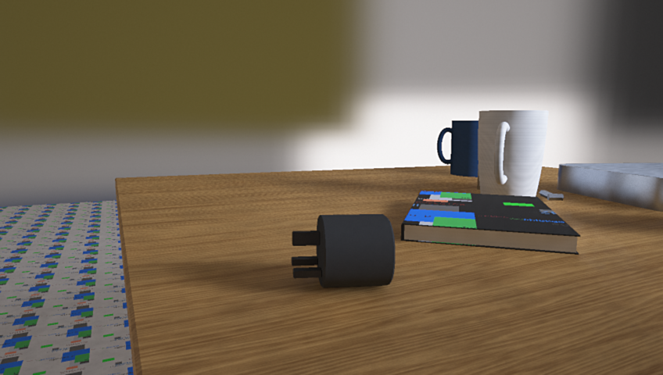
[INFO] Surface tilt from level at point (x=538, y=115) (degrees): 90
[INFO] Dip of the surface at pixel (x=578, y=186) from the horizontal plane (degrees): 90
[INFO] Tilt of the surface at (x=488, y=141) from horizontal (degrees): 87
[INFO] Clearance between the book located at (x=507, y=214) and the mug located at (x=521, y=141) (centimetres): 3
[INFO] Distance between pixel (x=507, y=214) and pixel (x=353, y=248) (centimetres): 22
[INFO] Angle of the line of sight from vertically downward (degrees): 82
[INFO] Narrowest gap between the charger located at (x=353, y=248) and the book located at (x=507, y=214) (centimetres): 8
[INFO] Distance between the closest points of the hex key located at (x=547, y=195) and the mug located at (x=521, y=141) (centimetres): 1
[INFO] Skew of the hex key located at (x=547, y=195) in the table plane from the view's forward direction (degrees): 7
